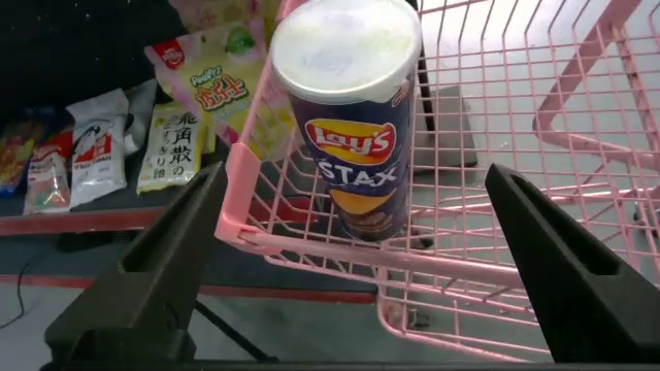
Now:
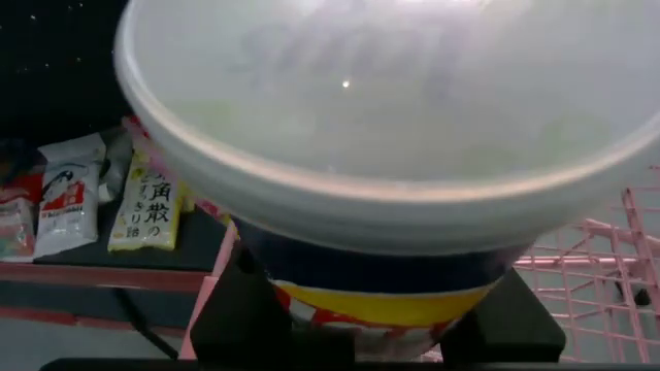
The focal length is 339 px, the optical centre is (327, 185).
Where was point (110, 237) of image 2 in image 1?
[138, 181]
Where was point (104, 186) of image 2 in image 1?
[129, 136]
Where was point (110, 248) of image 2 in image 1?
[139, 191]
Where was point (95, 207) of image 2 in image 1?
[122, 156]
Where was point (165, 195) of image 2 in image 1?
[187, 138]
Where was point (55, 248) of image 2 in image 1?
[88, 196]
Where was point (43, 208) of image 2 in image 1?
[76, 161]
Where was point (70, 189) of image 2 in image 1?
[98, 141]
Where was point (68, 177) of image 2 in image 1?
[96, 131]
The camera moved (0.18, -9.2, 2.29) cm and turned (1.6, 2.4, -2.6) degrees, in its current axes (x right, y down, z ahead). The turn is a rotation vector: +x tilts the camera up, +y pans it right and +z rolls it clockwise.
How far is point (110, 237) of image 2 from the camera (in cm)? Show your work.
Same point in image 1: (138, 181)
Lens distortion: small
Corrected for the turn = (138, 181) rotated by (-1.6, -2.4, 2.6) degrees = (119, 181)
Shift in y = 181 − 237 = -56 px
Pixels from centre = 181 − 185 = -4 px
Depth = (focal length × move down − pixels from centre × move ahead) ÷ shift = (339 × (-9.2) − (-4) × 2.29) ÷ (-56) = (-3118.8 − (-9.16)) ÷ (-56) = -3109.64 ÷ (-56) = 55.5 cm
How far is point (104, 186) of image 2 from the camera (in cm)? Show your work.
Same point in image 1: (129, 136)
Lens distortion: small
Corrected for the turn = (129, 136) rotated by (-1.6, -2.4, 2.6) degrees = (113, 135)
Shift in y = 135 − 186 = -51 px
Pixels from centre = 135 − 185 = -50 px
Depth = (focal length × move down − pixels from centre × move ahead) ÷ shift = (339 × (-9.2) − (-50) × 2.29) ÷ (-51) = (-3118.8 − (-114.5)) ÷ (-51) = -3004.3 ÷ (-51) = 58.9 cm
